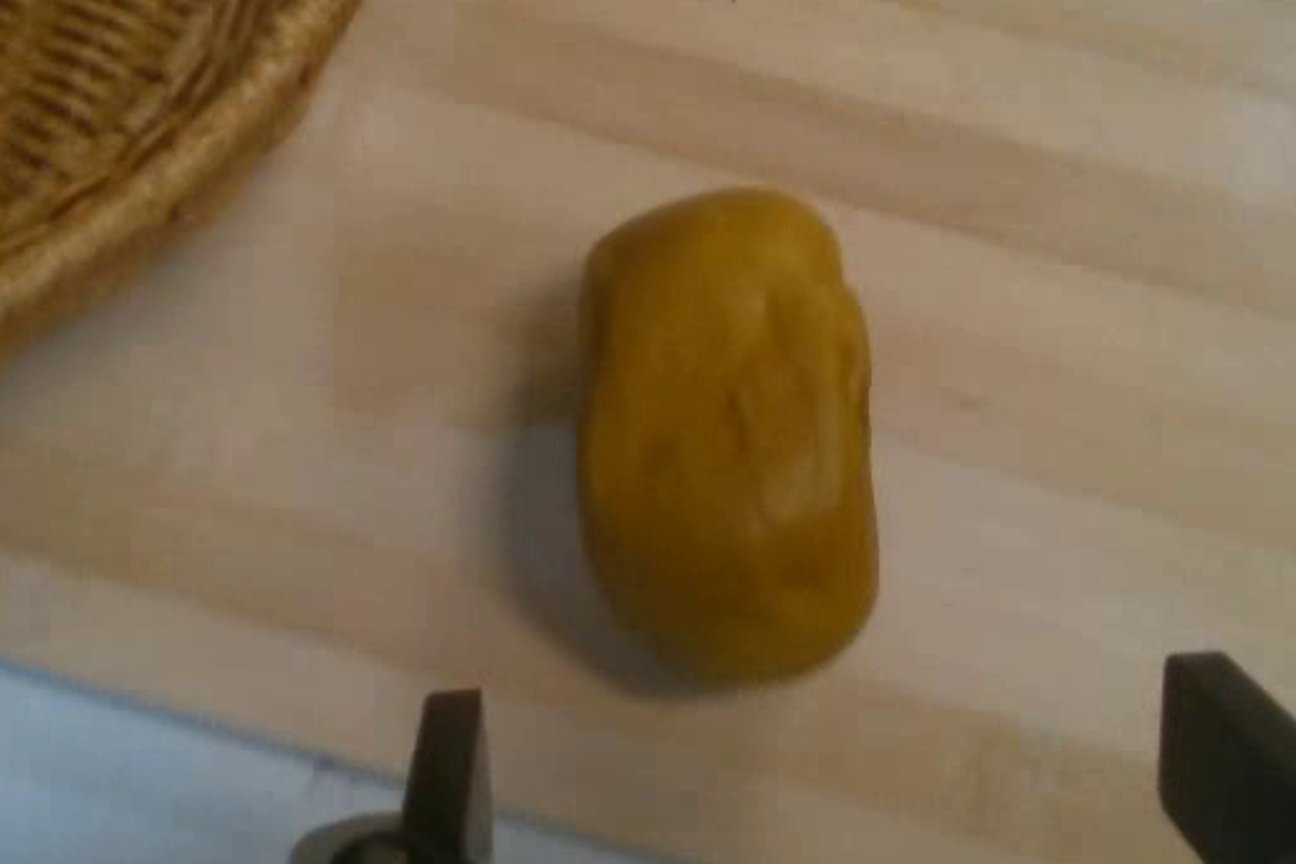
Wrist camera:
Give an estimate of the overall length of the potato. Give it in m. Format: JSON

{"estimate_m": 0.085}

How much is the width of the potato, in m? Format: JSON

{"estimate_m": 0.049}

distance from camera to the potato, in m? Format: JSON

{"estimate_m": 0.247}

